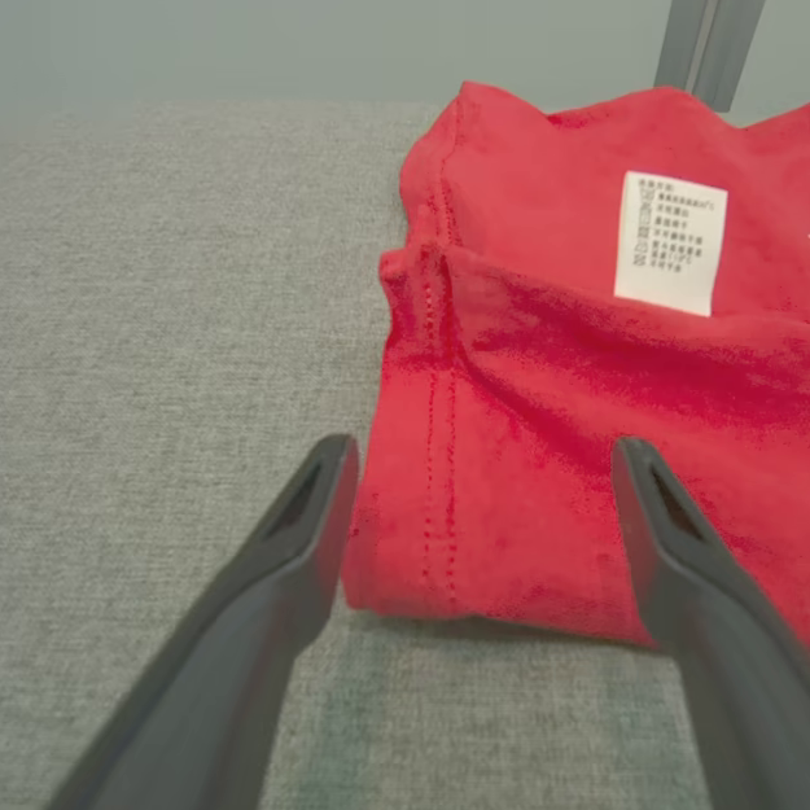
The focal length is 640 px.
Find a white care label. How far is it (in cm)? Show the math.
Location: (669, 206)
Edge pixels: (658, 304), (678, 180)
Apparent size = sqrt((678 - 658)^2 + (304 - 180)^2) = 126 px
True size: about 3.0 cm
Distance from the camera = focal length * true size / apparent size = 640 * 3.0 / 126 = 15.2 cm
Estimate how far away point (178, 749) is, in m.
0.058
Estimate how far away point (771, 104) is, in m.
0.599
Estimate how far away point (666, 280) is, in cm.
15.2
